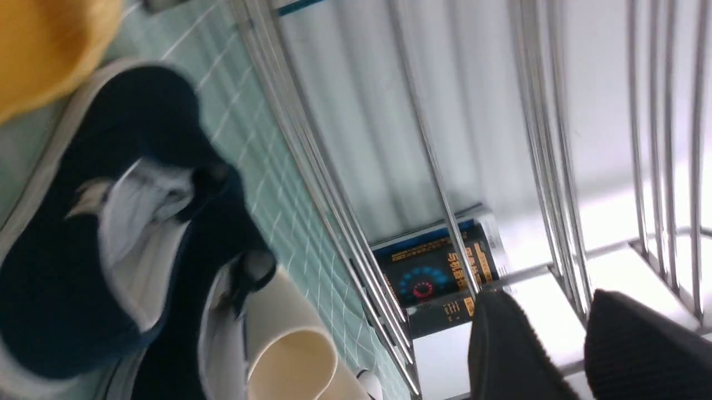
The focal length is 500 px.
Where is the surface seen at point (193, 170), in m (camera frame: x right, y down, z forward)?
(-0.112, -0.024, 0.340)

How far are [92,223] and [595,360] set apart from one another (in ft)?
0.753

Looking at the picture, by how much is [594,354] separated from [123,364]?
282mm

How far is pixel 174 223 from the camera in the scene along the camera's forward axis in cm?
33.7

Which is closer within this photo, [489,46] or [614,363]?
[614,363]

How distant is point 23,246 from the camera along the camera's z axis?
248 millimetres

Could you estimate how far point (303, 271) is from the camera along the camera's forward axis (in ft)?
2.270

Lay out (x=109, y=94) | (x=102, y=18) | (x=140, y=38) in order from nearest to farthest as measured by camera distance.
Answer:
(x=102, y=18)
(x=109, y=94)
(x=140, y=38)

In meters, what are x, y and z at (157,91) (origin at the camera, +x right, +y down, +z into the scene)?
(-0.143, -0.082, 0.358)

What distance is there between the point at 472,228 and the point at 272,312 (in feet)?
2.260

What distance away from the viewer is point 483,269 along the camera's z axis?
107.7cm

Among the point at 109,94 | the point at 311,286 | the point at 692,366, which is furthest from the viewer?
the point at 311,286

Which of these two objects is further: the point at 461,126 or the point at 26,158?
the point at 461,126

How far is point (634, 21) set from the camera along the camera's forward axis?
2.732 feet

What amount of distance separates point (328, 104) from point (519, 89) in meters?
0.343

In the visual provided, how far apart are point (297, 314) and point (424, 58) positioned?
582 mm

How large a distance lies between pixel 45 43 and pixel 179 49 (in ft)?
0.780

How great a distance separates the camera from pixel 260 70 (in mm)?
760

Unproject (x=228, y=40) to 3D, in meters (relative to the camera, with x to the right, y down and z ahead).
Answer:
(-0.173, -0.222, 0.672)

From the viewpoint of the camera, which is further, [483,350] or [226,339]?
[226,339]

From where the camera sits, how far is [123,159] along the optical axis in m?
0.287

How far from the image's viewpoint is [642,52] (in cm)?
84.8

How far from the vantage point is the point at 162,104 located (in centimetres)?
35.3
